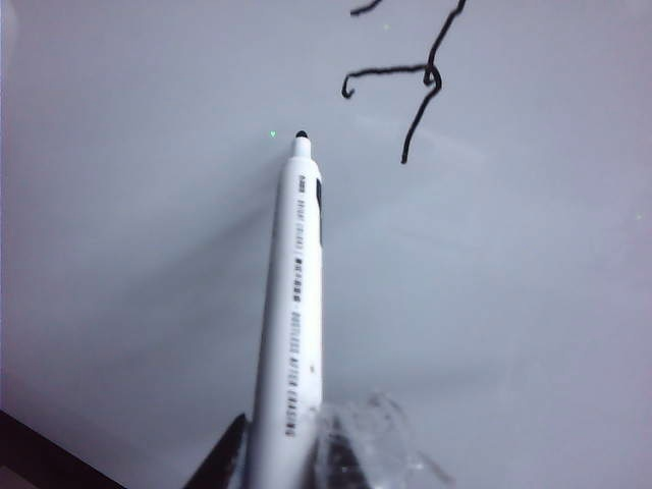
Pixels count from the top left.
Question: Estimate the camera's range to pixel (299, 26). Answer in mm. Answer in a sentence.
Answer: In camera coordinates, pixel (299, 26) has a depth of 171 mm.

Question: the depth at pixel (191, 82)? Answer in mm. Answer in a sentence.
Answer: Looking through the camera, pixel (191, 82) is about 199 mm away.

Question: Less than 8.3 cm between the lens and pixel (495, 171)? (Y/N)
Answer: N

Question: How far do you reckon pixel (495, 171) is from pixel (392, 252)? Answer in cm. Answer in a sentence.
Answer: Pixel (392, 252) lies at a distance from pixel (495, 171) of about 5.2 cm.

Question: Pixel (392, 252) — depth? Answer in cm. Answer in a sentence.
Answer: Measured from the camera, pixel (392, 252) is 19.3 cm away.

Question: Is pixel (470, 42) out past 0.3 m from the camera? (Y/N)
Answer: N

